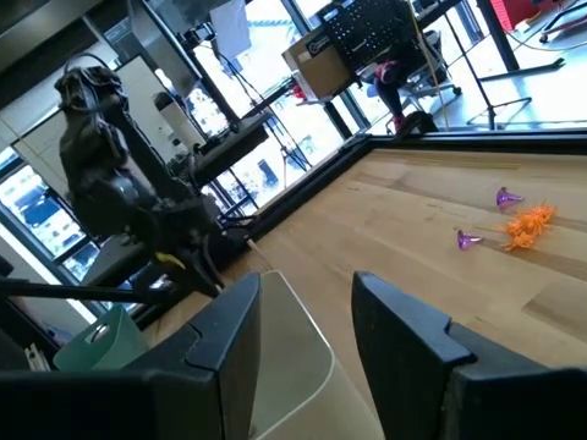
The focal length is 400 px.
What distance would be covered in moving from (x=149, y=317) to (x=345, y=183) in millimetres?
449

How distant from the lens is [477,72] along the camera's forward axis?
344.8cm

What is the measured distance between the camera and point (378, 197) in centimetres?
60.4

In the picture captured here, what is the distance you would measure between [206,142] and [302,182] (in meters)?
0.650

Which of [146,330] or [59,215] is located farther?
[59,215]

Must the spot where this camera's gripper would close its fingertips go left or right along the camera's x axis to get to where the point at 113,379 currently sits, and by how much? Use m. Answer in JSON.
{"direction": "left", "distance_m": 0.021}

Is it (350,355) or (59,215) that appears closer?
(350,355)

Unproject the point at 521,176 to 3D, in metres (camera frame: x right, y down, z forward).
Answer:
(0.242, -0.046, 0.432)

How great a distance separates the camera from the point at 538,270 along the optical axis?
1.040 feet

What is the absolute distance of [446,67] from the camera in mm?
3326

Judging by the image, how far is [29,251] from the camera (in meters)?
3.348

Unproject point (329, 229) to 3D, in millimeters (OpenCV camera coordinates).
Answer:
(55, 14, 610)

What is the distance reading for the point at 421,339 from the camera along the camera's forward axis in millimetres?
69

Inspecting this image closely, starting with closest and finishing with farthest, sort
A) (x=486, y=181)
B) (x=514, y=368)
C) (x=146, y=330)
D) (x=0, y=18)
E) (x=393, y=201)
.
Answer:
(x=514, y=368), (x=486, y=181), (x=393, y=201), (x=146, y=330), (x=0, y=18)

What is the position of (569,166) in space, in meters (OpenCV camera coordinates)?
(0.269, -0.052, 0.397)

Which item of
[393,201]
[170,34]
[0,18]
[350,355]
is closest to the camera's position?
[350,355]

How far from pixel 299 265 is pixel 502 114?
8.555 ft

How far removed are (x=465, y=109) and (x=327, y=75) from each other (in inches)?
52.19

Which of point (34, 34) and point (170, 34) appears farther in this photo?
point (34, 34)

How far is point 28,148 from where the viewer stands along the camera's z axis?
324.2cm

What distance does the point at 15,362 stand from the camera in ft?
2.160

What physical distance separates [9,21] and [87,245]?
1.974 m

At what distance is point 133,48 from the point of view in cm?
344.7

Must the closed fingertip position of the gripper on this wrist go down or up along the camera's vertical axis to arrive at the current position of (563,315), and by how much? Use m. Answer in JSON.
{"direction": "down", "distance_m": 0.046}

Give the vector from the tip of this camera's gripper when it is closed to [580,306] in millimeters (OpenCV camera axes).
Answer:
(186, 39, 163)

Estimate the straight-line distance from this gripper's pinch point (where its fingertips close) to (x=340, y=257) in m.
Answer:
0.416

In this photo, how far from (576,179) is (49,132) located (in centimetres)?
377.5
